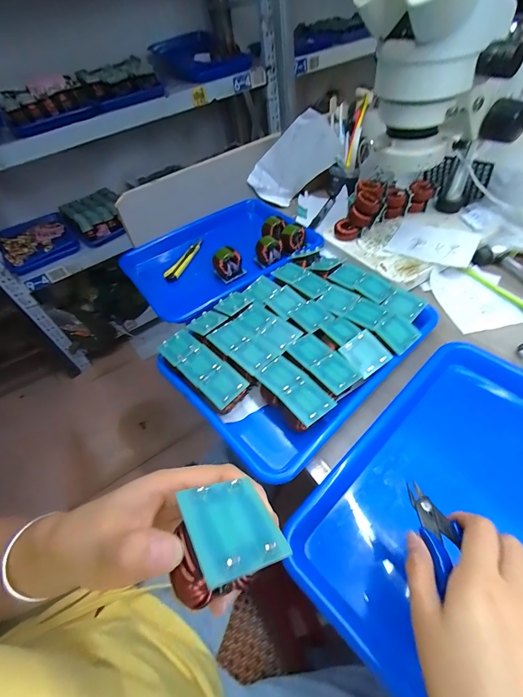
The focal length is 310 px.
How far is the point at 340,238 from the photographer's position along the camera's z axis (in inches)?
22.58

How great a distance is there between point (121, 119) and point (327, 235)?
3.189 ft

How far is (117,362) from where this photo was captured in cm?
151.7

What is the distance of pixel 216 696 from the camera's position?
31.7cm

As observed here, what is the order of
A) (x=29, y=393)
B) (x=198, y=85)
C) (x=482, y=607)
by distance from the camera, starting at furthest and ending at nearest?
(x=29, y=393), (x=198, y=85), (x=482, y=607)

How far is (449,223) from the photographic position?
575mm

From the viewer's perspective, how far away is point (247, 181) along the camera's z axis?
2.276ft

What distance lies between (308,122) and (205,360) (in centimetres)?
54.2

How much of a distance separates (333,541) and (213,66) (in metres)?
1.44

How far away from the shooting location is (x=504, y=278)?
503 millimetres

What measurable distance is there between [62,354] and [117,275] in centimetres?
44.1

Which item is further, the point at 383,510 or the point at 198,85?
the point at 198,85

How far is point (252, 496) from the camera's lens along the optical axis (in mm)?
171

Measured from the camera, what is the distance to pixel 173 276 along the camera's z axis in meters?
0.59

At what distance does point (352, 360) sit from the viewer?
38.0 centimetres

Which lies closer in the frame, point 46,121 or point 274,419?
point 274,419

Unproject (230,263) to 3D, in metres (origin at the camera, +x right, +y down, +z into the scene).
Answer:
(-0.055, -0.151, 0.560)

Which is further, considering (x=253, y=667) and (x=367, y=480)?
(x=253, y=667)

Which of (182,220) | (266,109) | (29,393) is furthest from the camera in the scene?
(29,393)

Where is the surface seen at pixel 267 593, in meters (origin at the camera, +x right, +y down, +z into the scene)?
(0.009, 0.365, 0.467)

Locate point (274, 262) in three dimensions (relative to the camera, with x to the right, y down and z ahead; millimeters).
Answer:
(23, -158, 575)

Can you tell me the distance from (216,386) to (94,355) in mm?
1359

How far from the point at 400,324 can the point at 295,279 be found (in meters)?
0.17
